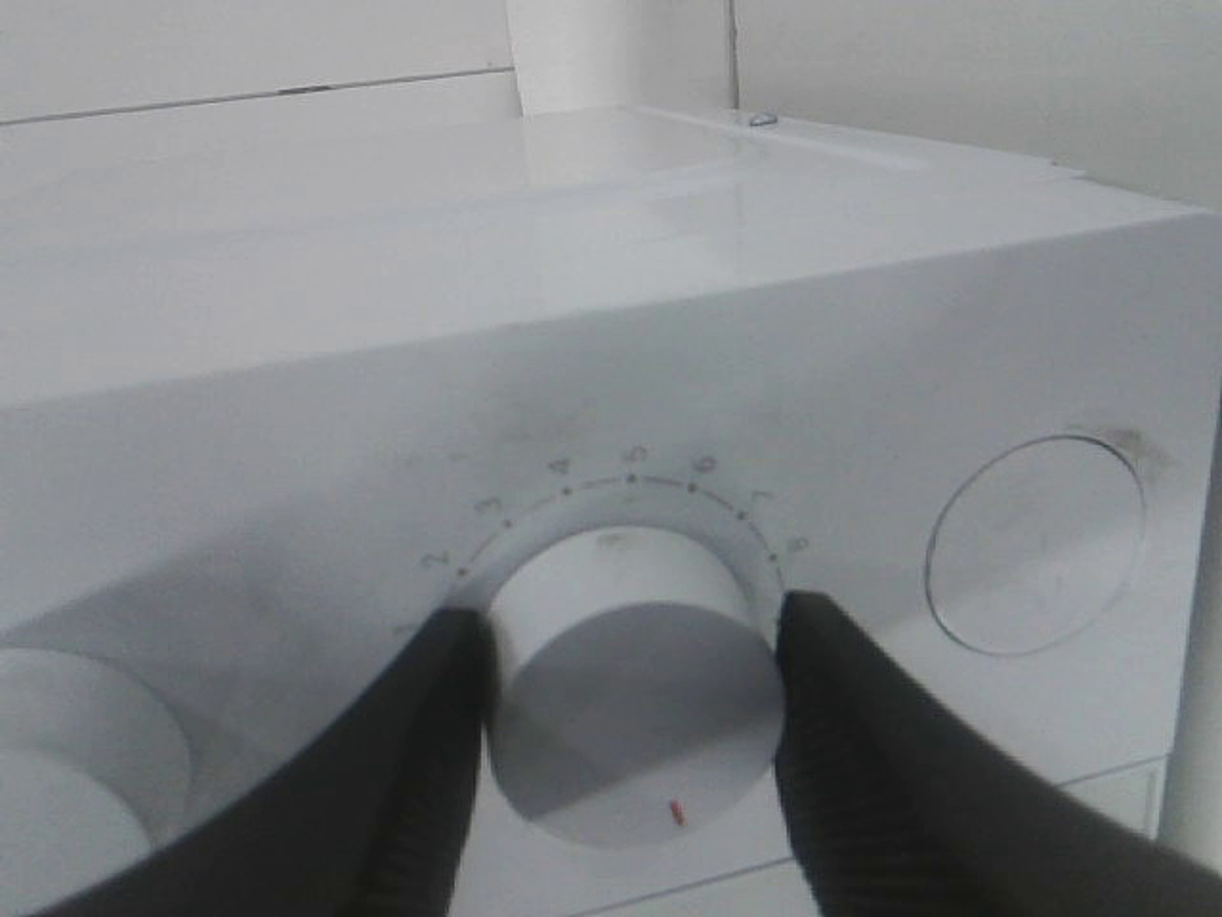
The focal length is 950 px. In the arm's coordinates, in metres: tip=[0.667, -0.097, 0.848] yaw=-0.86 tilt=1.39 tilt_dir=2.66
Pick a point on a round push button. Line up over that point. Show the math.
Round push button: pixel (1032, 545)
Spot straight below the gripper: (650, 745)
Error right in the image ≈ -0.018 m (as if seen from straight overhead; perspective puts the point's pixel right of the landing spot)
Error up in the image ≈ 0.004 m
Image right, in the arm's axes = (cos(yaw), sin(yaw)) = (cos(-0.86), sin(-0.86)) = (0.652, -0.758)
Image up, in the arm's axes = (-sin(yaw), cos(yaw)) = (0.758, 0.652)
Move = error right * image right + error up * image up = -0.018 * (0.652, -0.758) + 0.004 * (0.758, 0.652) = (-0.009, 0.016) m
Target = tip + move = (0.667, -0.097) + (-0.009, 0.016) = (0.658, -0.081) m
Length of the move = sqrt((-0.009)^2 + 0.016^2) = 0.018 m
Lined up before moving (within 0.02 m)? 0.018 < 0.02, so yes
